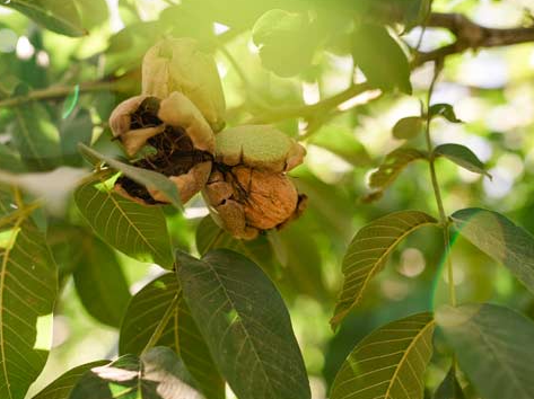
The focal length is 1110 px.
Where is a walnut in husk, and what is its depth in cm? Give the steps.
Location: (254, 180)
Opposite edges: (246, 238), (261, 126)
Apparent size = sqrt((261 - 246)^2 + (238 - 126)^2) = 113 px
Real size ≈ 5.5 cm
Depth = focal length * real size / apparent size = 1110 * 5.5 / 113 = 54.0 cm
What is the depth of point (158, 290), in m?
0.575
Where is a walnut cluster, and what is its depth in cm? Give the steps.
Location: (204, 145)
Opposite edges: (143, 85), (286, 222)
Apparent size = sqrt((286 - 143)^2 + (222 - 85)^2) = 198 px
Real size ≈ 9.6 cm
Depth = focal length * real size / apparent size = 1110 * 9.6 / 198 = 53.8 cm
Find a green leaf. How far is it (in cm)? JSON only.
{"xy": [1, 312], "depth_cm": 54.9}
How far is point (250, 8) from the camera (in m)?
0.630
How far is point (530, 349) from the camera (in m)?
0.457
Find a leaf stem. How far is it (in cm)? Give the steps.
Location: (437, 186)
Opposite edges: (435, 62), (453, 306)
Apparent size = sqrt((453 - 435)^2 + (306 - 62)^2) = 245 px
Real size ≈ 12.3 cm
Depth = focal length * real size / apparent size = 1110 * 12.3 / 245 = 55.7 cm
